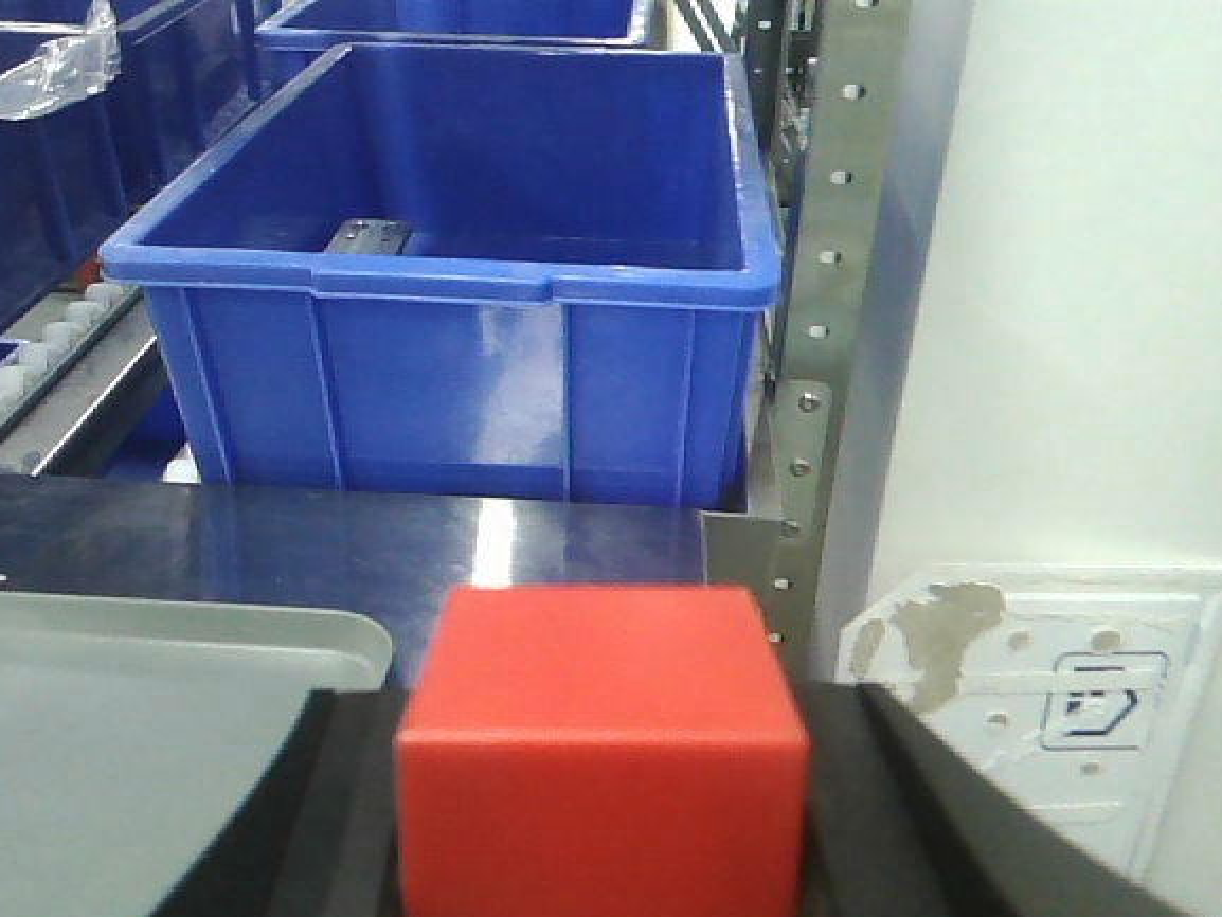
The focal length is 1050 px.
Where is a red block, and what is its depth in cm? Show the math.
Location: (596, 824)
Endpoints: (397, 800), (805, 800)
Apparent size = 805 − 397 = 408 px
Physical size ≈ 3.2 cm
Distance from the camera = focal length × physical size ÷ apparent size = 1050 × 3.2 ÷ 408 = 8.2 cm
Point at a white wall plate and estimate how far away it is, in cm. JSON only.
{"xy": [1057, 702], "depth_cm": 89.0}
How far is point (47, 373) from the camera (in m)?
0.781
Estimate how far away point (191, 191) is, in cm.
60.8
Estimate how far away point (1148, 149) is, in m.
0.697
